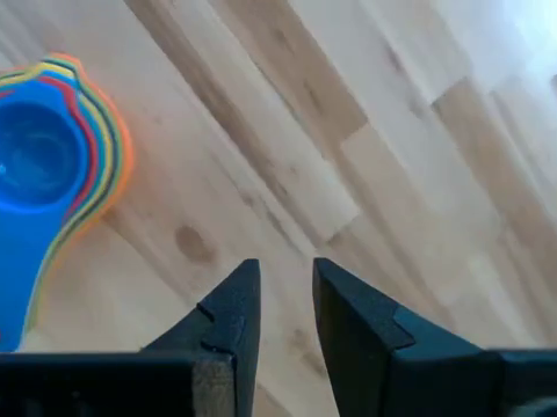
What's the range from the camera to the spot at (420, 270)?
about 11.5 inches
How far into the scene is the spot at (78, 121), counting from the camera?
about 6.7 inches
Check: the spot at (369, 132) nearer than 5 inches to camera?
no
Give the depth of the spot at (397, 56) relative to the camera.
about 10.7 inches
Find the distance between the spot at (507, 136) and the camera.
about 11.7 inches
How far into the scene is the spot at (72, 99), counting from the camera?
about 6.7 inches
